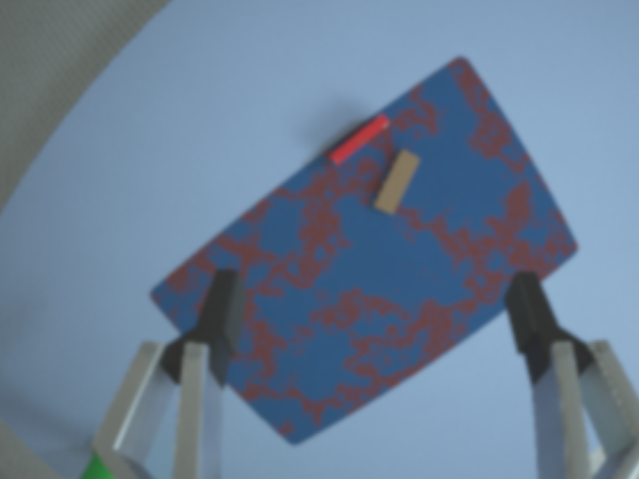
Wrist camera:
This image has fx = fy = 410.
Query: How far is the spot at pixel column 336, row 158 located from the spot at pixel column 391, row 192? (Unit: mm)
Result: roughly 74 mm
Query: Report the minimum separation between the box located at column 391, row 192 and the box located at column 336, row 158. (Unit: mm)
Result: roughly 32 mm
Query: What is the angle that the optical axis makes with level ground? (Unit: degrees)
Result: roughly 77°
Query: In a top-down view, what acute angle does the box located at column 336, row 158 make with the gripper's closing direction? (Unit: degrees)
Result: roughly 40°
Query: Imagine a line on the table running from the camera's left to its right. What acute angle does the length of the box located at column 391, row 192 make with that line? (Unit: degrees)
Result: roughly 65°
